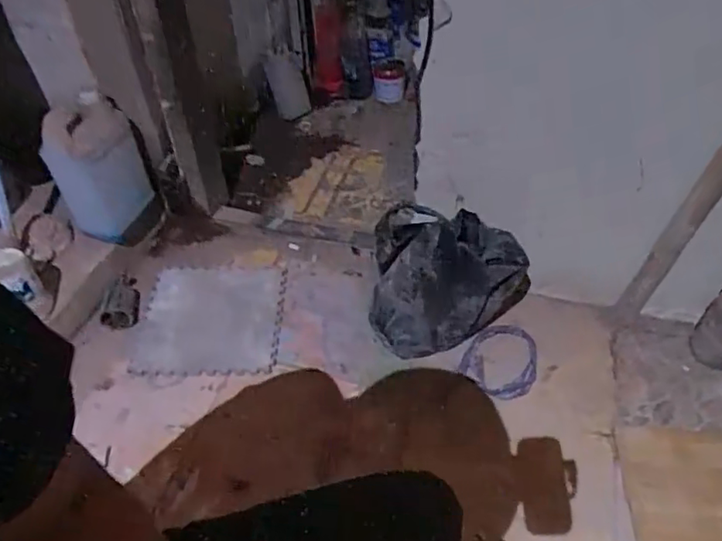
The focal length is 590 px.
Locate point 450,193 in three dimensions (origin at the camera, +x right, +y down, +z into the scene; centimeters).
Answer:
(18.8, -16.0, 122.2)

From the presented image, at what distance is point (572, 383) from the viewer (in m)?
1.196

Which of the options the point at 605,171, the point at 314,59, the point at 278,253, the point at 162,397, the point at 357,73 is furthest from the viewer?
the point at 314,59

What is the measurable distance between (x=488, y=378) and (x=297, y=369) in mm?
400

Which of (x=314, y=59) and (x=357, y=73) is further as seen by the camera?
(x=314, y=59)

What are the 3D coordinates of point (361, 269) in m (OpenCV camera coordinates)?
(0.001, -0.002, 1.368)

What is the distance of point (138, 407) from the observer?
47.67 inches

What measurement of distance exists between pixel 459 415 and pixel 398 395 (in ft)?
0.429

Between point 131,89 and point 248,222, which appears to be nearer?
point 131,89

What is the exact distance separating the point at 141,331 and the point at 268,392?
340 mm

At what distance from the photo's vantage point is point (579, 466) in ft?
3.538

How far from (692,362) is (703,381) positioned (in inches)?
1.71

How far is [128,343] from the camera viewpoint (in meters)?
1.318

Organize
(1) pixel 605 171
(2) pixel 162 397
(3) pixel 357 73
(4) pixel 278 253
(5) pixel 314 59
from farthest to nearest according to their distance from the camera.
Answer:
(5) pixel 314 59
(3) pixel 357 73
(4) pixel 278 253
(2) pixel 162 397
(1) pixel 605 171

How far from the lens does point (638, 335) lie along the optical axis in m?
1.247

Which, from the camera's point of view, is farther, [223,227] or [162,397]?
[223,227]

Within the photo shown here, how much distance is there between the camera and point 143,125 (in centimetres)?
131.6

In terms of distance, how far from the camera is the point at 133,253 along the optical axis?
1393mm

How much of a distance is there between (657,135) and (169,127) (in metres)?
1.001

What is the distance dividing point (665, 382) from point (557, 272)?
1.040 feet

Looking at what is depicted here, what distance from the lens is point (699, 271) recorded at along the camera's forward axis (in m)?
1.191

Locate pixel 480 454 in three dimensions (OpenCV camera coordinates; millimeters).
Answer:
(231, 355, 1123)

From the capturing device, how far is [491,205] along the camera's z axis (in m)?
1.227
